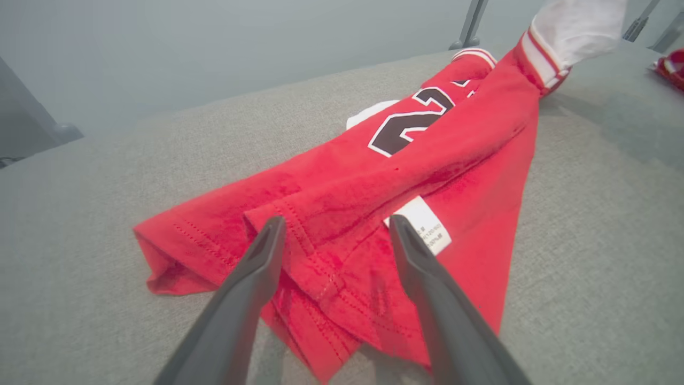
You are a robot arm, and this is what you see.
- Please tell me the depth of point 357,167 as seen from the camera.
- 17.5 cm.
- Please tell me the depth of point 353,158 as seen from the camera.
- 18.1 cm.
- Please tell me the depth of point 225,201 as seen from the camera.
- 13.9 cm.
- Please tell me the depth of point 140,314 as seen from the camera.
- 14.2 cm.
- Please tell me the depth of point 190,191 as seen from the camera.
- 19.9 cm.
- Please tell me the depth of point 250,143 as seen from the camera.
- 24.1 cm.
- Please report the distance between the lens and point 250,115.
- 27.7 cm.
